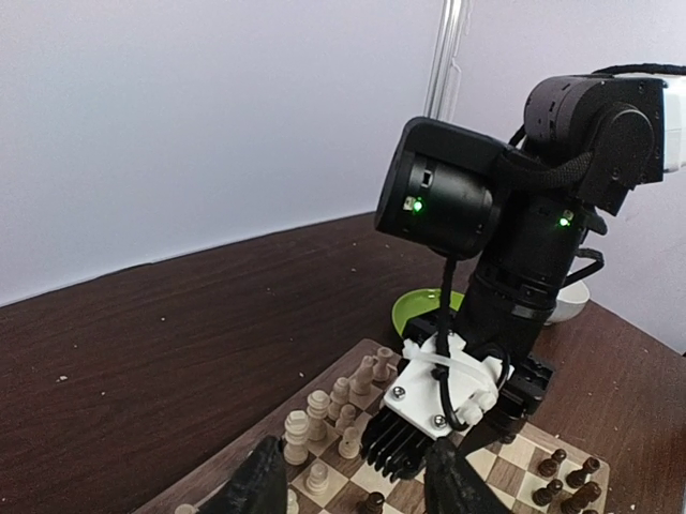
From the hand's current position, the board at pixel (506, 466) is to the right.
Depth aside, aligning with the dark pawn at pixel (549, 466) needs a move of 160 mm right and 161 mm down.
Horizontally, the round green plate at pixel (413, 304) is offset from the gripper to the right.
The approach-axis offset between the TCP and the round green plate is 339 mm.
In this image, the depth of the board is roughly 249 mm.
In the pointing direction, the distance still to close between the jaws and the dark pawn at pixel (549, 466) is 88 mm.
